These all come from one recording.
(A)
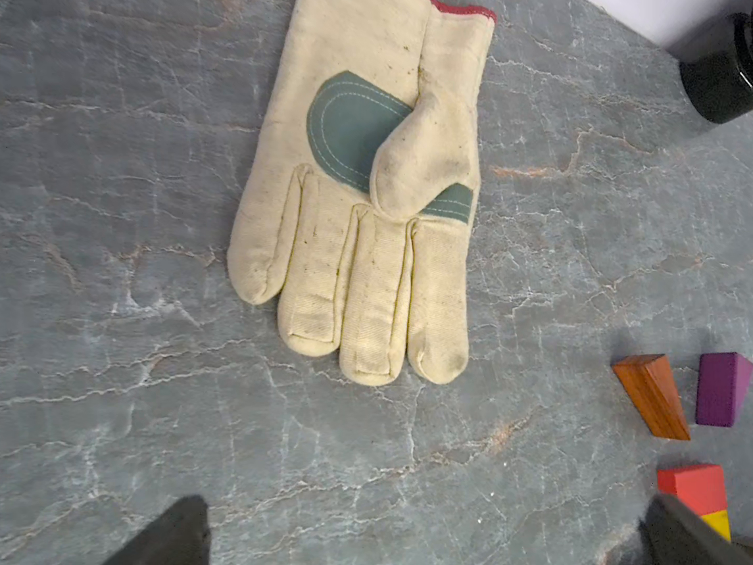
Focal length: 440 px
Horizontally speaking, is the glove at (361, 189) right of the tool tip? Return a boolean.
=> false
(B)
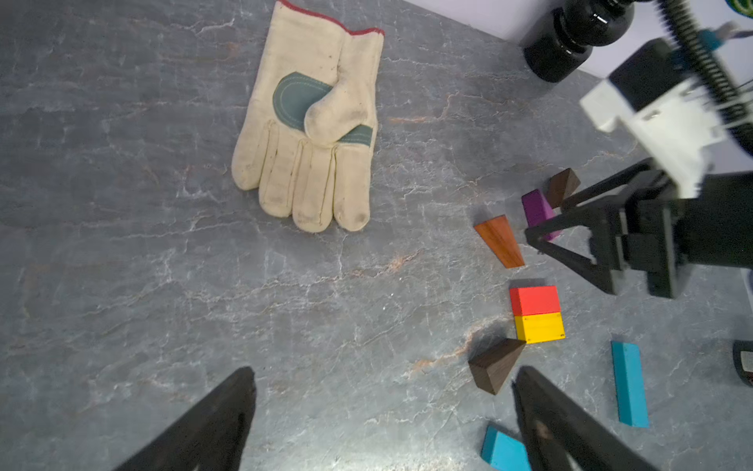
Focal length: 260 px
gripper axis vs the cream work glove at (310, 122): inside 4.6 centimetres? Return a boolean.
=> false
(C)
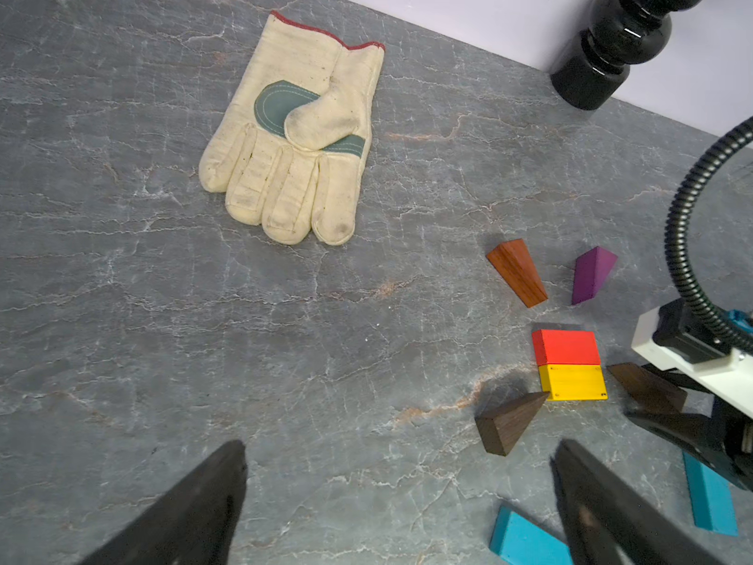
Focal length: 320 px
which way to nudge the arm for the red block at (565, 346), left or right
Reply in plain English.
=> My answer: right.
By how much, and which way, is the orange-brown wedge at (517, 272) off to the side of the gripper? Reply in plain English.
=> 11.9 centimetres right, approximately.
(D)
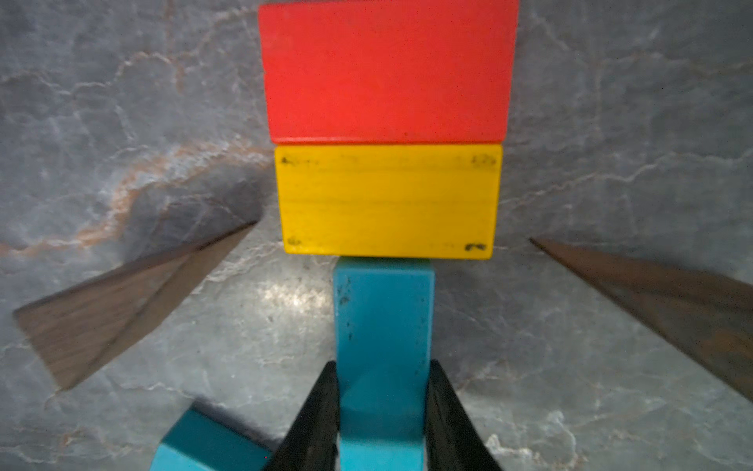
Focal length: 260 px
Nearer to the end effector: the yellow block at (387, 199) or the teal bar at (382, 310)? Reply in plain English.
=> Closest is the teal bar.
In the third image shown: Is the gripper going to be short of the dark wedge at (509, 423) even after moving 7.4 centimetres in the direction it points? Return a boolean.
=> true
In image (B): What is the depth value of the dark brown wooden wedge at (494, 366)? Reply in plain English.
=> 26.3 centimetres.
